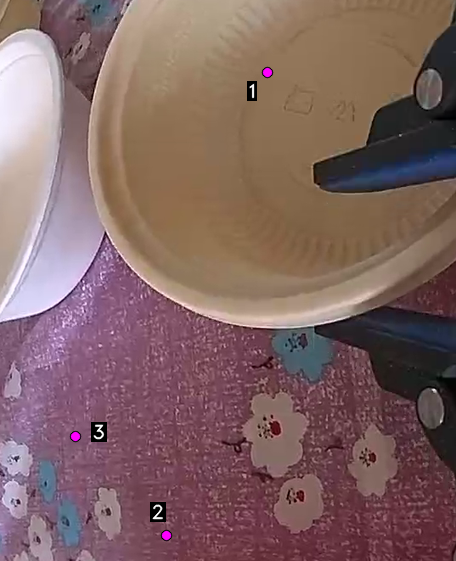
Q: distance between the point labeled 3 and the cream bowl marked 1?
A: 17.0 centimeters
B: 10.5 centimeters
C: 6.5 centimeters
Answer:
A
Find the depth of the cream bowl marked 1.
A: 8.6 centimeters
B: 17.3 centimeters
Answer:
B
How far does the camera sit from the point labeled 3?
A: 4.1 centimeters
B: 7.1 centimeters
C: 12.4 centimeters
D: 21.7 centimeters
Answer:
D
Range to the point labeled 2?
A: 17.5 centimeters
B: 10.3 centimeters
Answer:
A
